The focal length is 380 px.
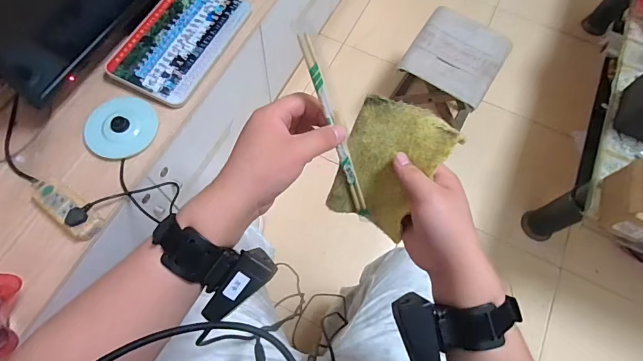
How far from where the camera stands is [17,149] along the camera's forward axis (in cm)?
81.7

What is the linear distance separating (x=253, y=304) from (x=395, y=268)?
26.8cm

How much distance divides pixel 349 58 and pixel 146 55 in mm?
901

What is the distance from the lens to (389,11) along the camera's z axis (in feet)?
5.61

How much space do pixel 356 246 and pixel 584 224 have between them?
0.60 meters

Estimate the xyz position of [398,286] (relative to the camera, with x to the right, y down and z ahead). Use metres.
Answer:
(0.129, 0.177, 0.630)

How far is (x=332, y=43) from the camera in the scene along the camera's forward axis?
1605 mm

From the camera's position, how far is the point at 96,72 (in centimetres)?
86.3

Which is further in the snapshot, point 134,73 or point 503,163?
point 503,163

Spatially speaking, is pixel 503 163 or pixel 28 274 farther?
pixel 503 163

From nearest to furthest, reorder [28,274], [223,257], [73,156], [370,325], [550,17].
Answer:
[223,257] → [370,325] → [28,274] → [73,156] → [550,17]

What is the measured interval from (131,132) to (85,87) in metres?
0.16

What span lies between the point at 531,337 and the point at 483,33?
3.248 ft

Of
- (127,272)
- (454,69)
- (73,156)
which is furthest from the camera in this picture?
(454,69)

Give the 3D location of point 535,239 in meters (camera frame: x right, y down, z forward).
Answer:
(0.717, 0.199, 1.272)

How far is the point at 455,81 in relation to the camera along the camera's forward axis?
1154 mm

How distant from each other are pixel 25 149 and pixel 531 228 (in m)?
1.43

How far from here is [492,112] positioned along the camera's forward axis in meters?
1.37

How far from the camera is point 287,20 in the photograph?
1.31 m

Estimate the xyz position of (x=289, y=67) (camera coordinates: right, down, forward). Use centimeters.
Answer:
(-12.1, -42.4, 141.9)

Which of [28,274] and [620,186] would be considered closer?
[28,274]

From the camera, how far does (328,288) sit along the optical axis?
1.19m

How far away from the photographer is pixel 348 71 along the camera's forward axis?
157.0 centimetres
